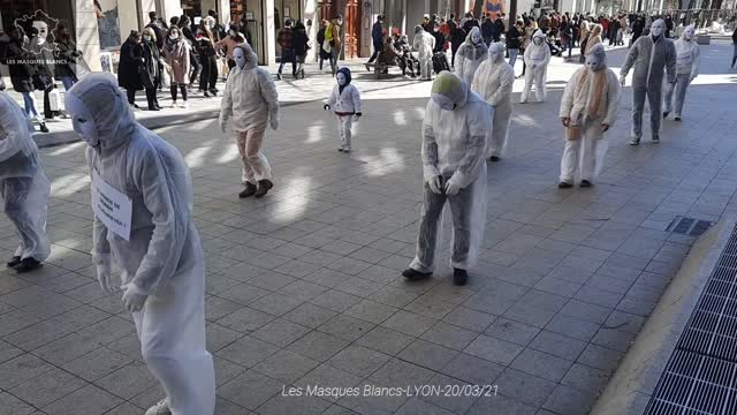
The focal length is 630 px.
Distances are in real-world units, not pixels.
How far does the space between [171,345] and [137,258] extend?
0.46m

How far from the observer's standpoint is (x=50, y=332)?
14.8 feet

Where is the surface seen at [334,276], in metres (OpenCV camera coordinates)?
(-0.30, 0.60, 5.52)

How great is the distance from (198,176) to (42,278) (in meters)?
3.50

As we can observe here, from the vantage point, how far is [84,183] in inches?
329

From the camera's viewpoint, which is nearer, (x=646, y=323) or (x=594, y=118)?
(x=646, y=323)

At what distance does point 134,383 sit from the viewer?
3922 millimetres

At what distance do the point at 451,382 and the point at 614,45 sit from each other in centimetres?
3487

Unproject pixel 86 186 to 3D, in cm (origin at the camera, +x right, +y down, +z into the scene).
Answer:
(-370, -28, 823)

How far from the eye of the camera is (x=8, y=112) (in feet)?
16.4

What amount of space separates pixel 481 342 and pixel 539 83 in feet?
40.8

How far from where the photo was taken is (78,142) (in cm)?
1083

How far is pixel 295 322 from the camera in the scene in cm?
470

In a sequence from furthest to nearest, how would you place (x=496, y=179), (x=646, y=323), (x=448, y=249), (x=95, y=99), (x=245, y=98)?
1. (x=496, y=179)
2. (x=245, y=98)
3. (x=448, y=249)
4. (x=646, y=323)
5. (x=95, y=99)

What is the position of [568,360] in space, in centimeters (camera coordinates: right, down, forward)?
(135, 103, 423)

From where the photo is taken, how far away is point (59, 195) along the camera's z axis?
7809mm

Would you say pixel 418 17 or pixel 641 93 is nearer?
pixel 641 93

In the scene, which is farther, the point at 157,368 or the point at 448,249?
the point at 448,249

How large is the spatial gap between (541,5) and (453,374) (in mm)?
41672

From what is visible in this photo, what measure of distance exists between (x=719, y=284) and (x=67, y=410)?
15.1ft

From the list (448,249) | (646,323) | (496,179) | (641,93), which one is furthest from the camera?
(641,93)

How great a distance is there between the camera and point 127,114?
9.55 ft

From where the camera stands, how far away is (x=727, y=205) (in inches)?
297
